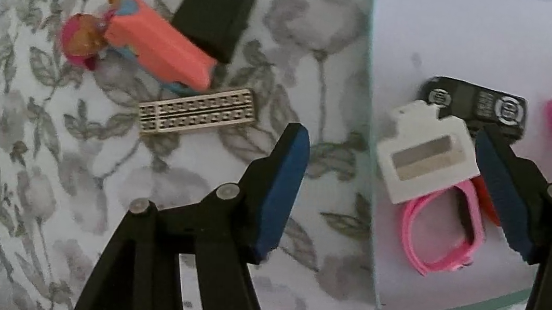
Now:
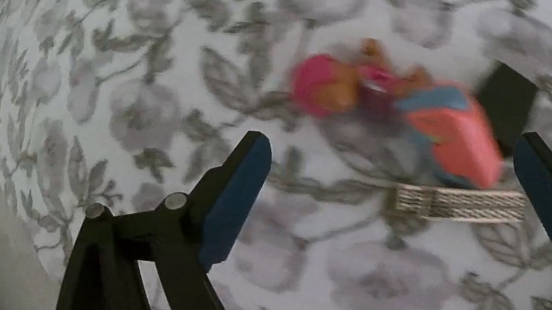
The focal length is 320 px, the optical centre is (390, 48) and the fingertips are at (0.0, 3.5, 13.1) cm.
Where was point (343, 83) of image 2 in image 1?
[82, 30]
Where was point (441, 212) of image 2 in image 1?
[173, 123]
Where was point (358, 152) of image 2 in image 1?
[118, 88]
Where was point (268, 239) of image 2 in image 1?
[83, 186]
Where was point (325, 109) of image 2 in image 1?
[79, 56]
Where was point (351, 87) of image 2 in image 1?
[90, 31]
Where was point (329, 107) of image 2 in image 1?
[81, 54]
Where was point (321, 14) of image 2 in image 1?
out of view
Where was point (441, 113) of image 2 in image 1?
[112, 23]
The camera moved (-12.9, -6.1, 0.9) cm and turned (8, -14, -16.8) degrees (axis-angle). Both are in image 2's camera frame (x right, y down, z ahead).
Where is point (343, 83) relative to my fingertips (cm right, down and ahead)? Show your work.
In image 1: (82, 30)
Lens distortion: too large to triangulate
Estimated depth ~ 17.3 cm
Right of the camera = (x - centre x) * depth / focal length = (343 - 390) * 17.3 / 320 = -2.5 cm
Down from the camera = (y - centre y) * depth / focal length = (83 - 48) * 17.3 / 320 = 1.9 cm
From the fingertips = (right, down, depth) - fingertips = (-2.5, 1.9, 17.3) - (0.0, 3.5, 13.1) = (-2.5, -1.6, 4.2) cm
If I closed now, would that point be between the fingertips? no
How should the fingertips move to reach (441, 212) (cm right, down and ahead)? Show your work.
In image 1: (173, 123)
Lens distortion: too large to triangulate
Estimated depth ~ 16.6 cm
Right of the camera ~ 3.0 cm
Down from the camera ~ 9.6 cm
From the fingertips = (right, down, depth) - fingertips = (3.0, 9.6, 16.6) - (0.0, 3.5, 13.1) = (3.0, 6.1, 3.5) cm
If I closed now, would that point be between the fingertips? no
